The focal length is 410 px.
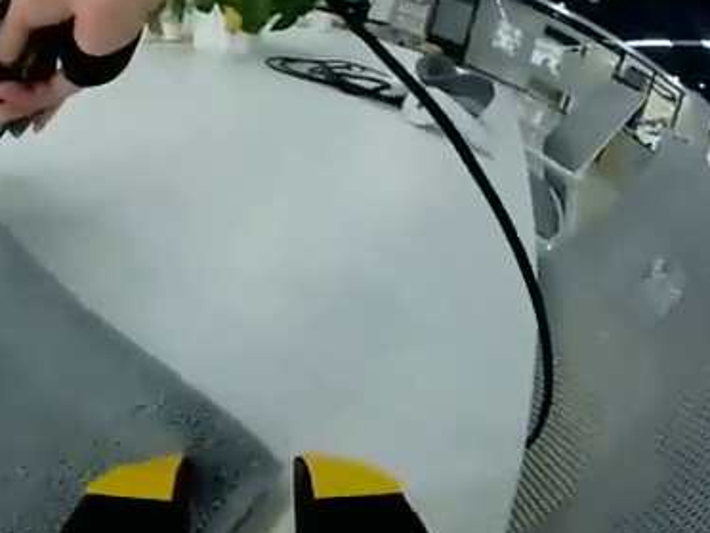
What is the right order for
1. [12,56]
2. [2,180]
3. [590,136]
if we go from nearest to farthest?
[12,56] → [2,180] → [590,136]

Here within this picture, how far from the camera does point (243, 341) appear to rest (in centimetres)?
17.1

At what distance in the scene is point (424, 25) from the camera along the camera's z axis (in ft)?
19.09

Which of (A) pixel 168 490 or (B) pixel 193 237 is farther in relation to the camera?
(B) pixel 193 237

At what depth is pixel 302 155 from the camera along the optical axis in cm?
34.1

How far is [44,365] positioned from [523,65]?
661.8cm

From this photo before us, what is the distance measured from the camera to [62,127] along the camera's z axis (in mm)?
282

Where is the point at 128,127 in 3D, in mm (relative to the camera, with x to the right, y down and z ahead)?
(-198, -129, 308)

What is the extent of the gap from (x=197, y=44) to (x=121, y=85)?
333mm

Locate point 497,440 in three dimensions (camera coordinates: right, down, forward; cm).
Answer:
(7.1, 7.9, 17.1)

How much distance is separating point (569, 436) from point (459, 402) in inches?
2.70

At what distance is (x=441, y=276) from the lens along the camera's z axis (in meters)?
0.26

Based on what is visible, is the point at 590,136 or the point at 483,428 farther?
the point at 590,136

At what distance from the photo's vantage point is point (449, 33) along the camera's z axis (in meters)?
5.68

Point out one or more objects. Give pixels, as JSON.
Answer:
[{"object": "black cable", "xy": [508, 235]}]

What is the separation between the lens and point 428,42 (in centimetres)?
595.7

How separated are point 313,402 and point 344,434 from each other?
19 millimetres

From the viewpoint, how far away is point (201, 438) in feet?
0.41
